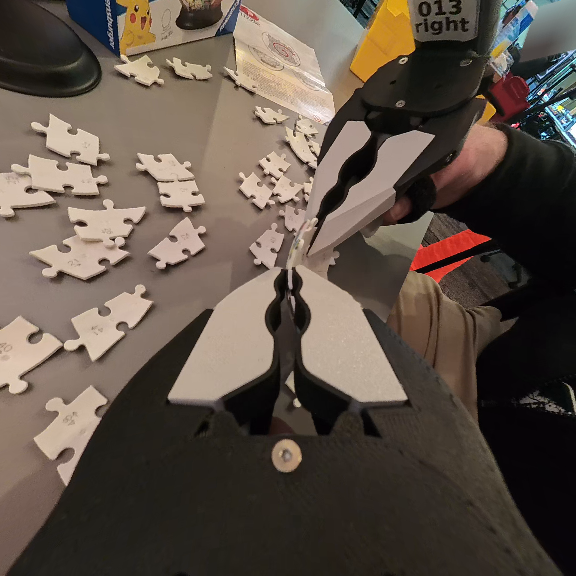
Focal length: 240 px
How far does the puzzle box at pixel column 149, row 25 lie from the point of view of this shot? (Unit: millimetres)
214 mm
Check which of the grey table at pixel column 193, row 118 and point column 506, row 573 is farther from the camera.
The grey table at pixel column 193, row 118
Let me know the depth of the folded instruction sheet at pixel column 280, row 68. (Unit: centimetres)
33.0 cm
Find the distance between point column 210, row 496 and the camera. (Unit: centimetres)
4.3 cm
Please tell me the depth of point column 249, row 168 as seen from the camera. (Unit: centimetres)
23.3 cm
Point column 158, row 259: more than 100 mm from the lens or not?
Yes
